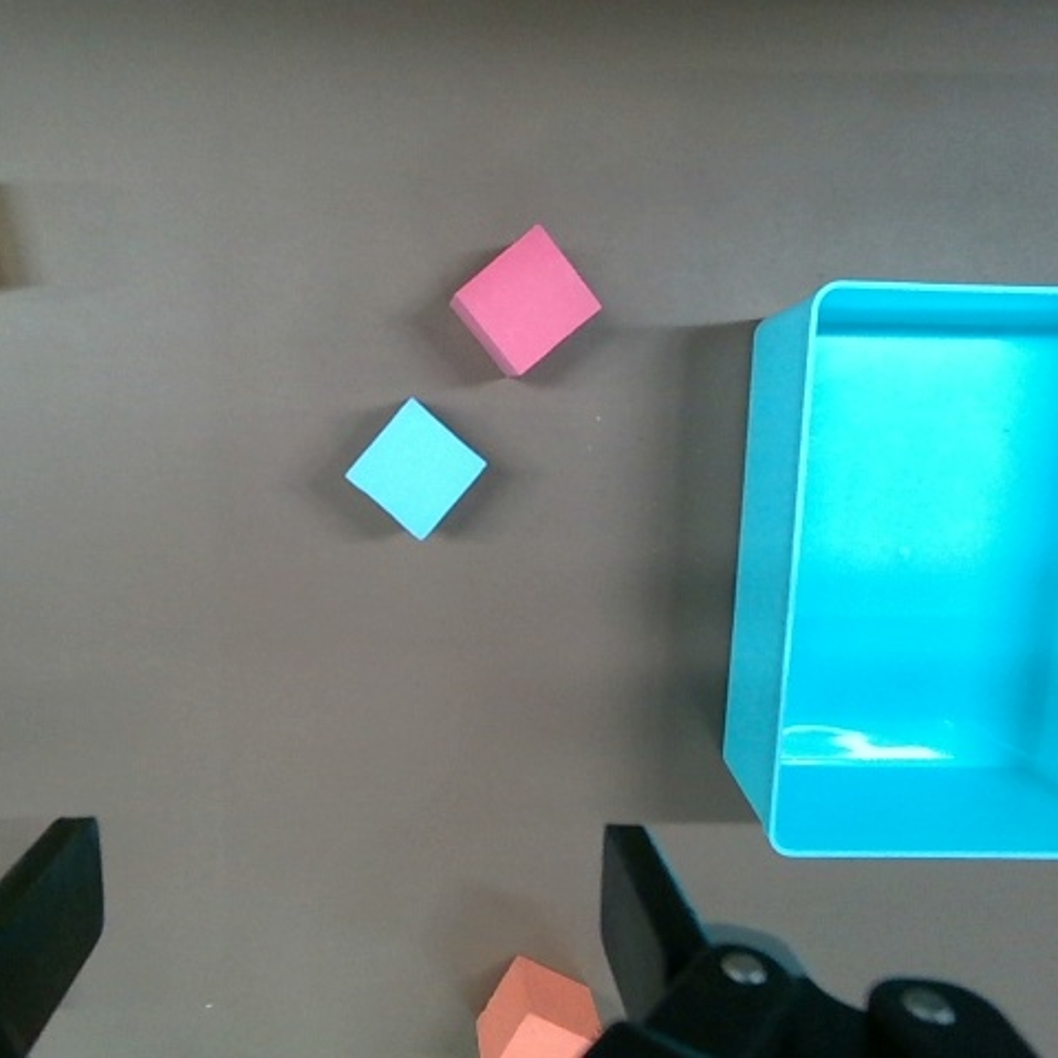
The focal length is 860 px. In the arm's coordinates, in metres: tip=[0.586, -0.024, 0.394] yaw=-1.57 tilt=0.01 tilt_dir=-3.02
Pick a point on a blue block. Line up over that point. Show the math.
Blue block: at (417, 468)
Where the gripper would land: (392, 548)
Offset right in the picture ≈ 0.017 m
Offset up in the picture ≈ 0.055 m
Picture right, in the arm's axes = (cos(yaw), sin(yaw)) = (cos(-1.57), sin(-1.57)) = (0.001, -1.000)
Picture up, in the arm's axes = (-sin(yaw), cos(yaw)) = (1.000, 0.001)
Move = offset right × picture right + offset up × picture up = 0.017 × (0.001, -1.000) + 0.055 × (1.000, 0.001) = (0.055, -0.017) m
Goal = tip + move = (0.586, -0.024) + (0.055, -0.017) = (0.641, -0.041) m
Distance to move = √(0.055² + (-0.017)²) = 0.058 m
Lined up already (within 0.02 m)? 0.058 ≥ 0.02, so no
